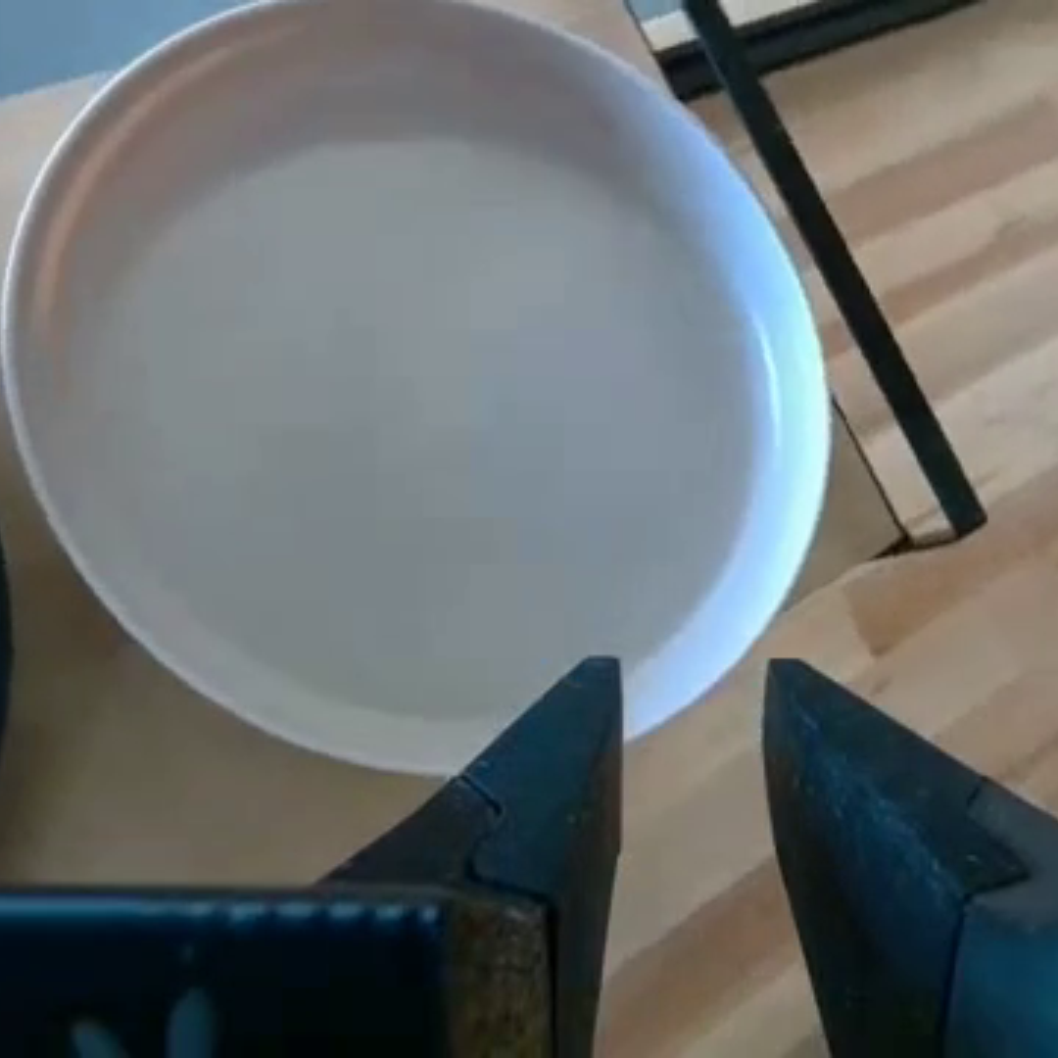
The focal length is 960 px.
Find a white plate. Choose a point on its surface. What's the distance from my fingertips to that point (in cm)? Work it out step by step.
Where the fingertips would meet: at (706, 704), depth ≈ 11.0 cm
White plate: at (412, 348), depth ≈ 24.0 cm
Ahead = object depth - fingertip depth = 24.0 - 11.0 = 13.0 cm
Right of the fingertips ≈ -6.2 cm
Down from the fingertips ≈ -6.7 cm
Distance = √(ahead² + right² + down²) = √(13.0² + (-6.2)² + (-6.7)²) = 15.9 cm
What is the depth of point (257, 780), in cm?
21.2
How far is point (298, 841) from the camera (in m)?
0.213
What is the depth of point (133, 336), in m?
0.217
